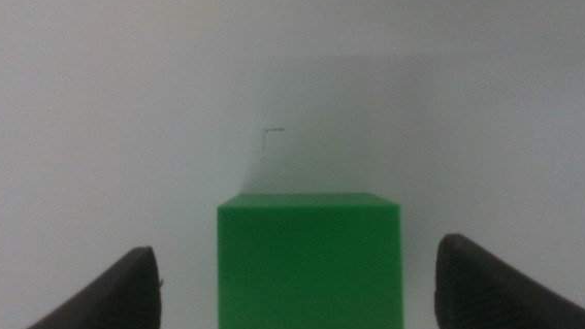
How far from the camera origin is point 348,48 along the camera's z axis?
175 mm

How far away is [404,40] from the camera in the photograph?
17.6 centimetres

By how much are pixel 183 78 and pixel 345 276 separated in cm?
9.0

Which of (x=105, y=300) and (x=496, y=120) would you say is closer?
(x=105, y=300)

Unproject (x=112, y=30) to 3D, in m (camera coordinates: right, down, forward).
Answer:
(-0.065, -0.049, 0.169)

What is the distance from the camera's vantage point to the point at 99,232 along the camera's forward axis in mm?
168

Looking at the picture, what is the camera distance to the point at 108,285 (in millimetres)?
96

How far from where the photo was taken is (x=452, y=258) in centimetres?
10.7

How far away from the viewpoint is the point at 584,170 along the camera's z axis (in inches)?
6.92

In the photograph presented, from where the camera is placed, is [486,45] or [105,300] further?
[486,45]

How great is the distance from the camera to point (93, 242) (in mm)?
168

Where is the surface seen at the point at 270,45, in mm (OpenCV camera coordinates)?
(-8, -44, 173)

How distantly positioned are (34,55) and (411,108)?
0.139 meters

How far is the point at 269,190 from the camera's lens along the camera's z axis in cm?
17.3

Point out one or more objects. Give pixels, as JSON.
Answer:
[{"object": "green cube", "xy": [311, 267]}]

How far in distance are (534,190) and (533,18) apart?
65 mm

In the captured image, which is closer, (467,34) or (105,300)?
(105,300)

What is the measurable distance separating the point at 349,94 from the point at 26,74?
11.7 centimetres
